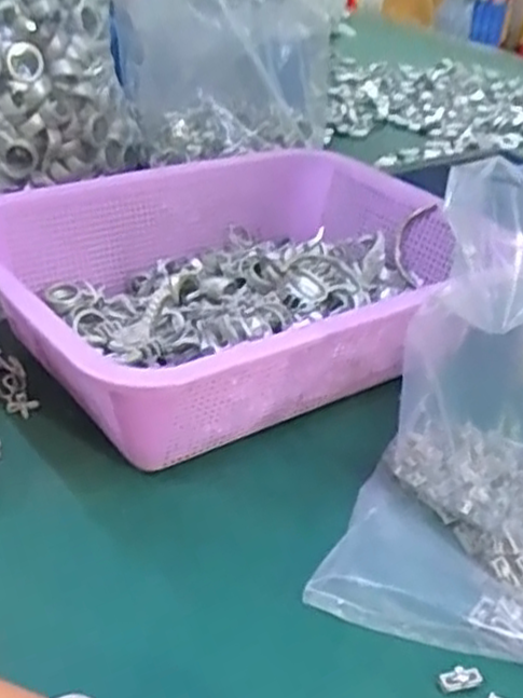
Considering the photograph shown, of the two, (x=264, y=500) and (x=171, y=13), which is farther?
(x=171, y=13)

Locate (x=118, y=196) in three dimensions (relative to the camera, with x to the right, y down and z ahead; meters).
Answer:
(-0.094, -0.099, 0.523)

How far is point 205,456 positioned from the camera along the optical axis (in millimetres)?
416

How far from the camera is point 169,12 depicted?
624 mm

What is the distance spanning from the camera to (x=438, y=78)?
1103 mm

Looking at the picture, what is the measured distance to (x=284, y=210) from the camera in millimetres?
609

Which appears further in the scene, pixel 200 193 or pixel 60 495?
pixel 200 193

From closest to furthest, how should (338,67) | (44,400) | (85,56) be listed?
(44,400) < (85,56) < (338,67)

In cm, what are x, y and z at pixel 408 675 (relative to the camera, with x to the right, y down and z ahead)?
(5.9, 13.0, 31.4)

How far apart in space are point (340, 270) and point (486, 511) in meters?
0.203

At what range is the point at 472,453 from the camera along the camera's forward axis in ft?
1.337

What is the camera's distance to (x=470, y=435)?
1.377 feet

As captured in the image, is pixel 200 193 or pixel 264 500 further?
pixel 200 193

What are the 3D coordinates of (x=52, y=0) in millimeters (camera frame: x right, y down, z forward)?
(-153, -254, 589)

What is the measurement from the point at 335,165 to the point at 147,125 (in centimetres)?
17.4

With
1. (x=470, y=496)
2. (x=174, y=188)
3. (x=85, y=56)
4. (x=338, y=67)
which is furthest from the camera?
(x=338, y=67)

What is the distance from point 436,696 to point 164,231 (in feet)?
1.193

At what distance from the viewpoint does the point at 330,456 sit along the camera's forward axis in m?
0.428

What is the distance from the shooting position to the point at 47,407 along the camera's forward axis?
43.4 centimetres

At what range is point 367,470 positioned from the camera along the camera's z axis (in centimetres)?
42.1

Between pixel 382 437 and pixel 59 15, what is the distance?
39.2 cm

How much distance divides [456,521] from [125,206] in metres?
0.295

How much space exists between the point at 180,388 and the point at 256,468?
88 mm
